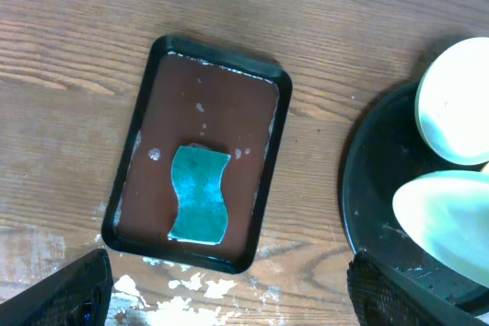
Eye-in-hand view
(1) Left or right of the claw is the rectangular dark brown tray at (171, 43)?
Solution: left
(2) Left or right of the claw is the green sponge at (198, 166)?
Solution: left
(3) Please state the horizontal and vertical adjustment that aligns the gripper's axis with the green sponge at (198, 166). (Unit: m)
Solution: left 0.041, down 0.101
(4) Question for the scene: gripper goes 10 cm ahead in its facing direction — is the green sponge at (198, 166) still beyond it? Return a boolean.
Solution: true
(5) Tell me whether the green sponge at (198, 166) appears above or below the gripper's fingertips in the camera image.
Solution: above
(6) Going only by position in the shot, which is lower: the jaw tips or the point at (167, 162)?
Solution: the jaw tips
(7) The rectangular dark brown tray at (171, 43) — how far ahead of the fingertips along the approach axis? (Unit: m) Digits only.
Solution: 0.348
